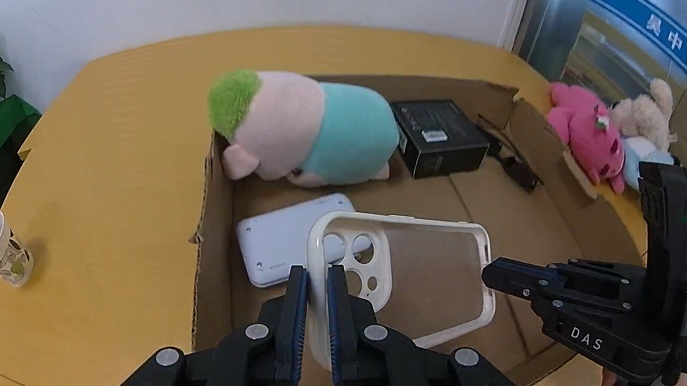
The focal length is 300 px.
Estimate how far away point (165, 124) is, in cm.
37.9
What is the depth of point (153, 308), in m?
0.217
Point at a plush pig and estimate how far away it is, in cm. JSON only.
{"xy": [300, 128], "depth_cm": 24.1}
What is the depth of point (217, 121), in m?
0.230
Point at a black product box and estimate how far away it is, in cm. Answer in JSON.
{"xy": [441, 142], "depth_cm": 30.7}
